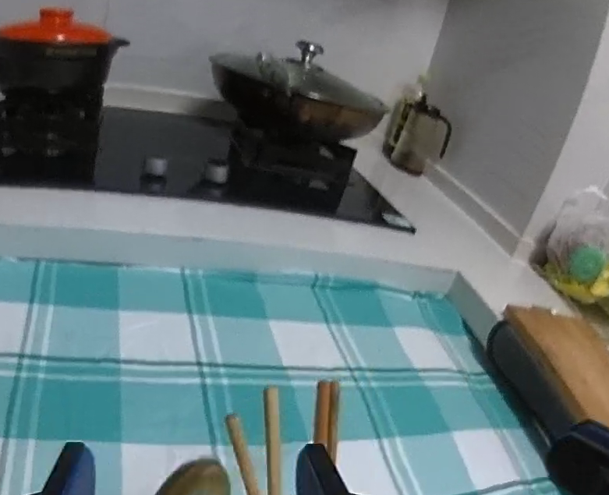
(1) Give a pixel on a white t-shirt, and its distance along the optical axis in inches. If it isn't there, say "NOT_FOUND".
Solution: NOT_FOUND
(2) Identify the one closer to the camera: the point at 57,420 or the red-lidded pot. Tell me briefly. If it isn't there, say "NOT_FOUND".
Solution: Pretty sure it's the point at 57,420.
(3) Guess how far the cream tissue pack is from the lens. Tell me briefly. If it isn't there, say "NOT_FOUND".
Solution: NOT_FOUND
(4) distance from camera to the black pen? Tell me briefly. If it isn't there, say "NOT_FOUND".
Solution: NOT_FOUND
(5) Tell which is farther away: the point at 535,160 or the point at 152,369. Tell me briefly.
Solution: Farther: the point at 535,160
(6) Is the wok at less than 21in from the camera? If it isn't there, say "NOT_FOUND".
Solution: no
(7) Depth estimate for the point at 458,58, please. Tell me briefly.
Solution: Roughly 42.1in from the viewpoint.
